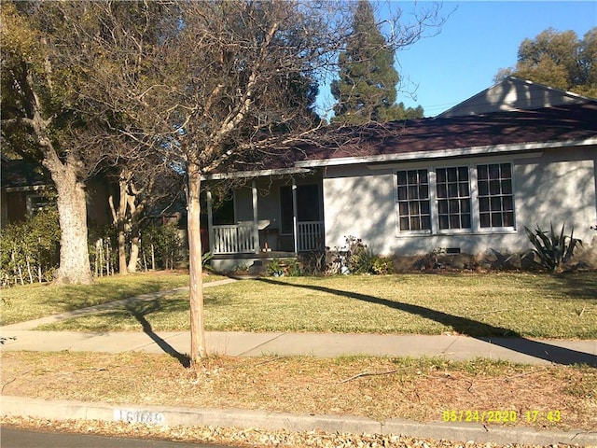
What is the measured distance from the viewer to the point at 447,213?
15812mm

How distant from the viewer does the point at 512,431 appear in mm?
4590

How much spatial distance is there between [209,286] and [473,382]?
33.4 ft

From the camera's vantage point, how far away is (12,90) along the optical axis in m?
14.1

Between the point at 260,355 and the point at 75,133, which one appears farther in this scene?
the point at 75,133

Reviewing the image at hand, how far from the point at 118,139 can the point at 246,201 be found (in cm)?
1081

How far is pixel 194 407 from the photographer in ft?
18.5

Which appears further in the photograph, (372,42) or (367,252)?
(367,252)

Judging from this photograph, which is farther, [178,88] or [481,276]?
[481,276]

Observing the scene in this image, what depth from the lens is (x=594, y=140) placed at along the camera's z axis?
13820 millimetres

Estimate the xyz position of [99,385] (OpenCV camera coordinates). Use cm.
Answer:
(-225, 182, 657)

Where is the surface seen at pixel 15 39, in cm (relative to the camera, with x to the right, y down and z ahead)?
(-597, -389, 1226)

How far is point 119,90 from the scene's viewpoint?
21.8ft

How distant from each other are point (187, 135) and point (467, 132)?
11710 mm

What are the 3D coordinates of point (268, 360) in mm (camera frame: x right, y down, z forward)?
(-369, 1663, 7070)

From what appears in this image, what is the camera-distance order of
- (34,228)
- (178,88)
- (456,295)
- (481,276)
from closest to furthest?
(178,88) → (456,295) → (481,276) → (34,228)

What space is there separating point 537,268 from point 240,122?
10110 mm

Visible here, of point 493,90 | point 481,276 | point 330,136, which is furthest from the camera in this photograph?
point 493,90

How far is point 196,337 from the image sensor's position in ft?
22.1

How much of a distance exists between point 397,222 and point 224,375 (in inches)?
416

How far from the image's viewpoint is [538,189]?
49.2 ft

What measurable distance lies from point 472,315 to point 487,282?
13.7 ft

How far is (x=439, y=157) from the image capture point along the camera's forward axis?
15266 millimetres
